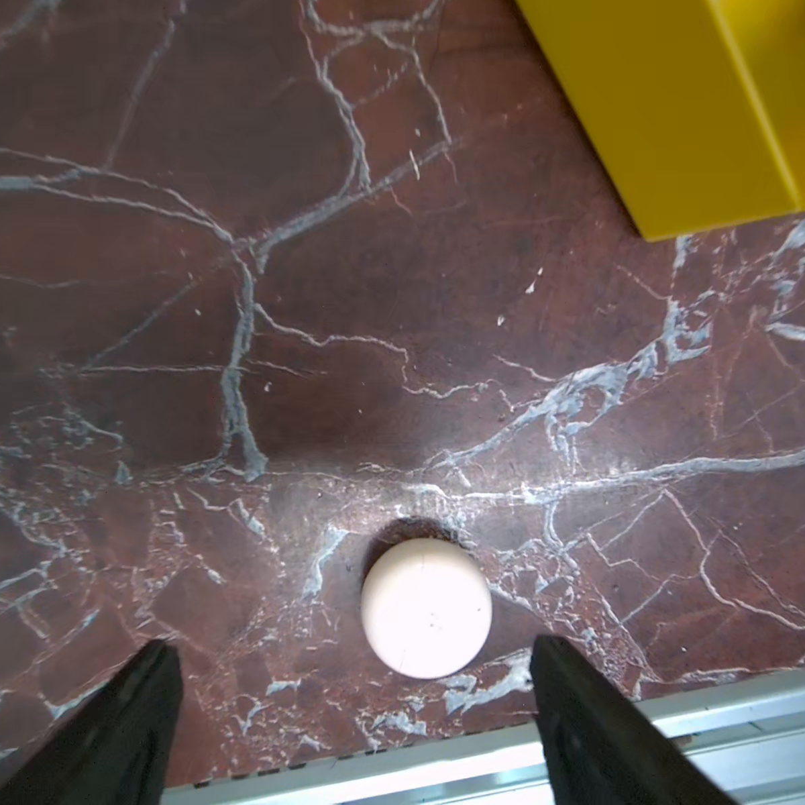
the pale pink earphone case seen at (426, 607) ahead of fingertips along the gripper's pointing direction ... 5.1 cm
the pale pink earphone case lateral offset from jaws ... 2.6 cm right
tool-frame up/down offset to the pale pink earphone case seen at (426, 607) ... 4.8 cm down
